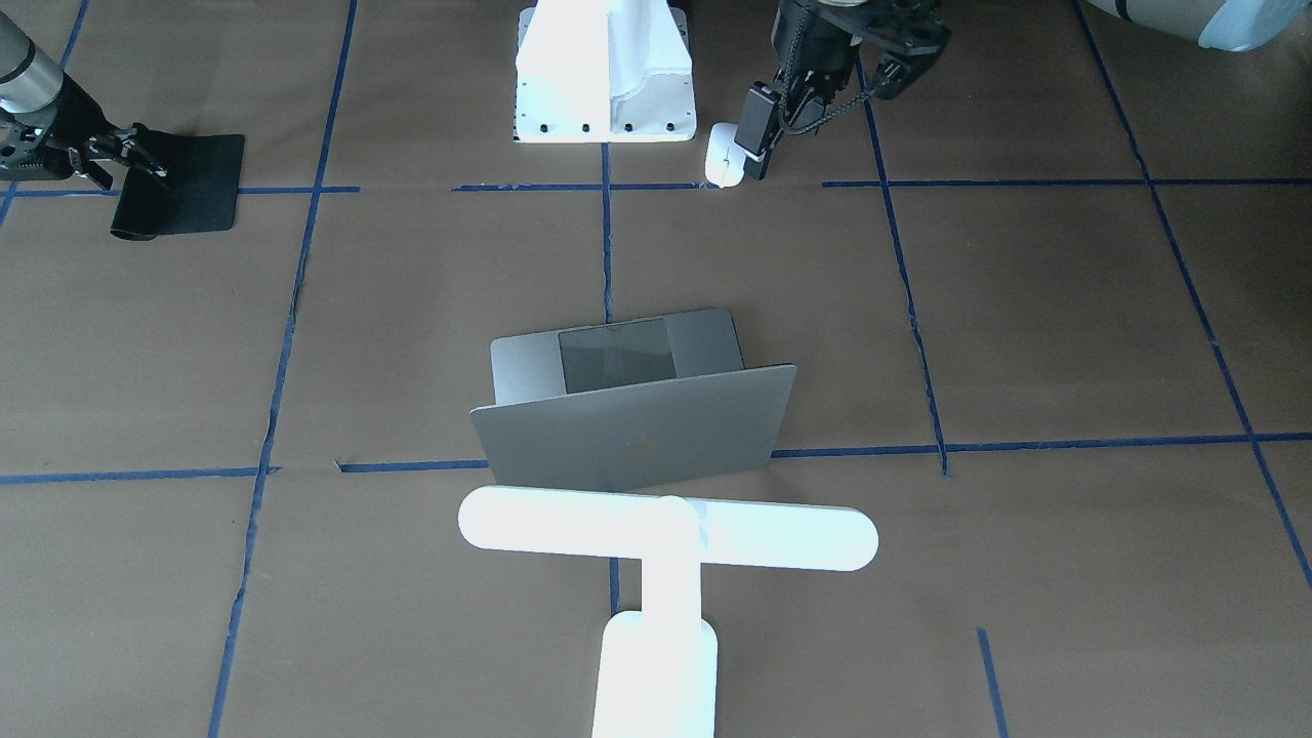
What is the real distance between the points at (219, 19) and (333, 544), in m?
0.86
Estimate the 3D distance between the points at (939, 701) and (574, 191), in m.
0.77
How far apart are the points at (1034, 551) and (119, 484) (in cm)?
104.6
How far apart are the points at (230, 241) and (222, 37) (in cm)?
38.2
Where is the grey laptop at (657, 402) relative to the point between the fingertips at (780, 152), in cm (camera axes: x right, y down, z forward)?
-12.1, 24.5, -3.3
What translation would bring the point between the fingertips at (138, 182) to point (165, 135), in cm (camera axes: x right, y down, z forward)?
-0.9, -8.4, 6.3
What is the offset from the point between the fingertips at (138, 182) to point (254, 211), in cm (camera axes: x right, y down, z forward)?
13.8, 3.2, 2.7
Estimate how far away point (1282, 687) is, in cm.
75.9
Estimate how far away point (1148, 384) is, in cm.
91.2
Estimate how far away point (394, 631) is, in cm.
75.0
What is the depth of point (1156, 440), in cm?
87.8
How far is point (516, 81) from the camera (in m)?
1.06
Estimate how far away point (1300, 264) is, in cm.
100.5
